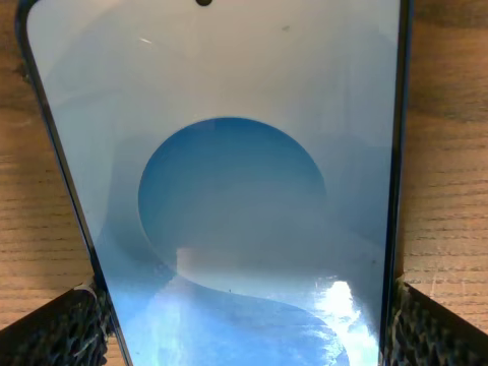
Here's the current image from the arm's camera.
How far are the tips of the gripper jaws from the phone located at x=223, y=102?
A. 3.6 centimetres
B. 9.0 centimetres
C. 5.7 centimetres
C
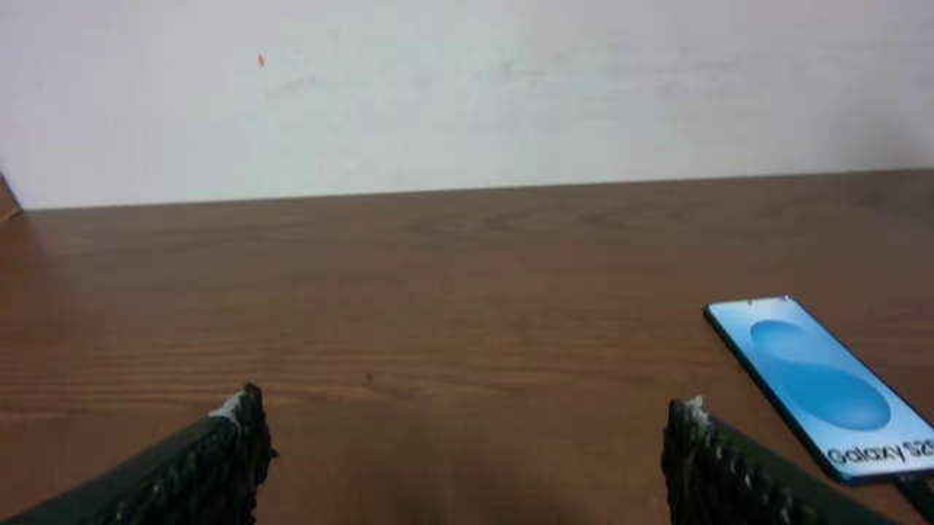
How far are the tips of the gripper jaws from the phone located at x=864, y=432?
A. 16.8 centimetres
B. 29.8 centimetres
B
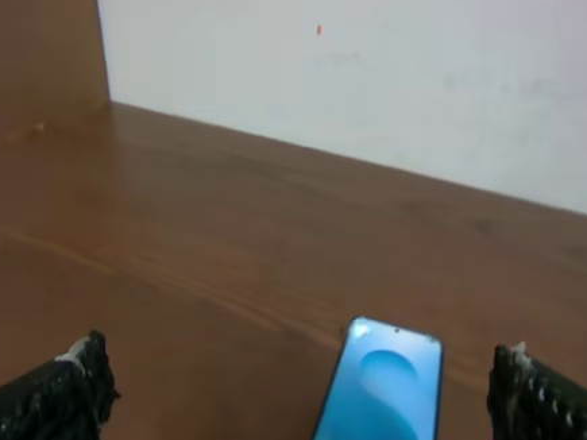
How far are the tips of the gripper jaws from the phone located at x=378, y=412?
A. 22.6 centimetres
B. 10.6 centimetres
A
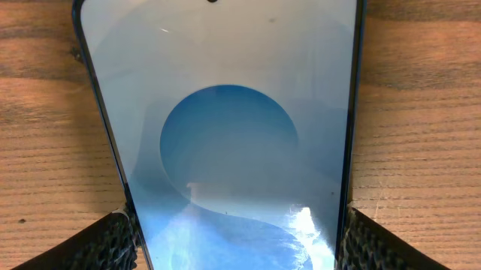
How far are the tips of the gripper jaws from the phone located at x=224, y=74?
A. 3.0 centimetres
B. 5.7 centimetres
B
